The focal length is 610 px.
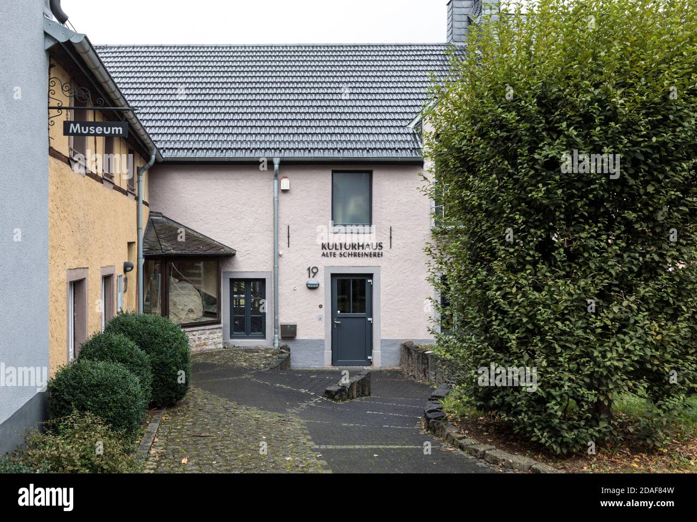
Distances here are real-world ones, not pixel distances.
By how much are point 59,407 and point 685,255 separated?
6876 mm

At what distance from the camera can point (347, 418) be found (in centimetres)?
958

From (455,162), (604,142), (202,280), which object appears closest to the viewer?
(604,142)

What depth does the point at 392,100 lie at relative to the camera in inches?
689

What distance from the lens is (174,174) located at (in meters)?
15.8

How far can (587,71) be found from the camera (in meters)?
6.71

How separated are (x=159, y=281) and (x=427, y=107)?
28.3 feet

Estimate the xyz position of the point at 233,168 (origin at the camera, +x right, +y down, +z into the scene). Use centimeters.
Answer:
(-299, -240, 1593)

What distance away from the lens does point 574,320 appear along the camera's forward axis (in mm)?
6600

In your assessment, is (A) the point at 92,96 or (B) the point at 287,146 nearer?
(A) the point at 92,96

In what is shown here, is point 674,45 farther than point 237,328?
No

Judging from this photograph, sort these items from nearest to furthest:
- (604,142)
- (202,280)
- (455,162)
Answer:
(604,142) → (455,162) → (202,280)

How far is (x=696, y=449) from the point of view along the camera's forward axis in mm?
7181

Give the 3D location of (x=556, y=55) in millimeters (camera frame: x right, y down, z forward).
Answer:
(2310, -2277, 6791)

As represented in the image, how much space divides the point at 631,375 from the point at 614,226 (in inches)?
65.2

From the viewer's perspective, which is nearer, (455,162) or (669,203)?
(669,203)

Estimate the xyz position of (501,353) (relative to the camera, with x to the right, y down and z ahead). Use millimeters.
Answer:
(1788, 1076, 7148)

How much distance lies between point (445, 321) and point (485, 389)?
1166mm

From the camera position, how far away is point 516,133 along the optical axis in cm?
698

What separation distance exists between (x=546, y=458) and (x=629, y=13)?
508 cm

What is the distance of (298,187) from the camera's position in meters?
16.0

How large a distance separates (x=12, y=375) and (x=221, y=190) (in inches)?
422

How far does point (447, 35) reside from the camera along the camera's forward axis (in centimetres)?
2065
